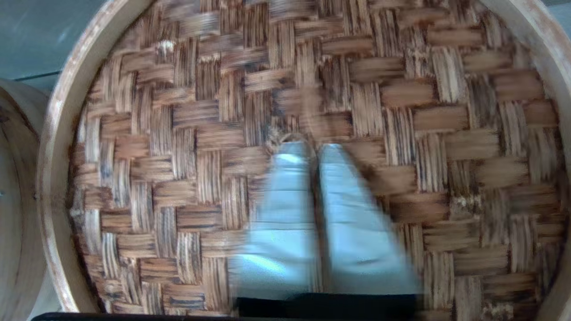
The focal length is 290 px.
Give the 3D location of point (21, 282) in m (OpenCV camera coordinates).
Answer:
(-0.201, 0.090, 0.219)

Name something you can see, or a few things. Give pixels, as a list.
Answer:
- lid (178, 134)

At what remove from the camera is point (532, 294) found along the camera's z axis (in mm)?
129

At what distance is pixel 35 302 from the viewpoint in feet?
0.775

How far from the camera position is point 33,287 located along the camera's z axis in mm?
229

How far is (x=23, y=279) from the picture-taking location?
0.722 ft

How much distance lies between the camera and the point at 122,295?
158 mm

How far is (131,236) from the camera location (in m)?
0.160

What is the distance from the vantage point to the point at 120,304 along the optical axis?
6.23 inches

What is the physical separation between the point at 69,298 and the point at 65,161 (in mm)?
76

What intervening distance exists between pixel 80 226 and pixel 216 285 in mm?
86

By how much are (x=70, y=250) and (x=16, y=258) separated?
96 mm

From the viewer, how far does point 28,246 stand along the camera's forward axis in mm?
219

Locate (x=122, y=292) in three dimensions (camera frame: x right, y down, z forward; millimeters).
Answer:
(-90, 71, 158)
